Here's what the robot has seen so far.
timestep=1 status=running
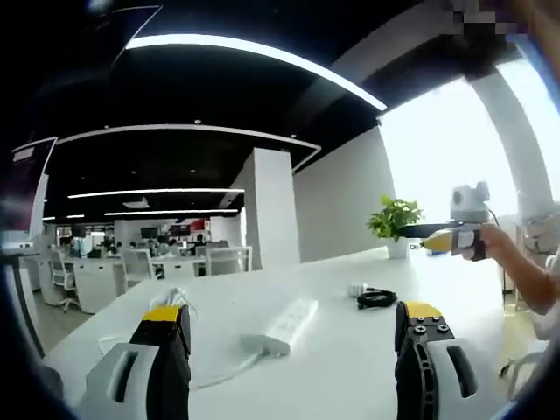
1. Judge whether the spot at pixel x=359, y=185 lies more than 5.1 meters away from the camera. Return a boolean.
false
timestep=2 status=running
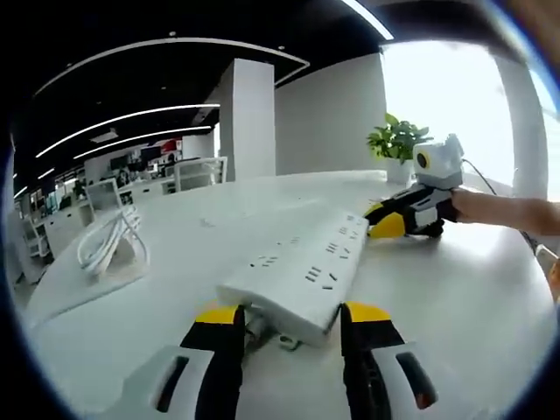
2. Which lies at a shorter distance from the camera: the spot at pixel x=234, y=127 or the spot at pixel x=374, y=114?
the spot at pixel x=374, y=114
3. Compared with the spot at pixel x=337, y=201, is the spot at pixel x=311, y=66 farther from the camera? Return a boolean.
true
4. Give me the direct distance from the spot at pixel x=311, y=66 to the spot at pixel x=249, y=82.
~1.11 meters
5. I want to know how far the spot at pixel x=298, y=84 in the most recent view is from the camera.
~2.72 meters
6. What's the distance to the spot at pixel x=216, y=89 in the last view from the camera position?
~3.17 meters
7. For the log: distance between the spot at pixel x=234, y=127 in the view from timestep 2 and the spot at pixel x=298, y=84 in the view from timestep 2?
~1.46 meters
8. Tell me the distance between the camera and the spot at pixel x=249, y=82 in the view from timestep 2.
~2.38 meters
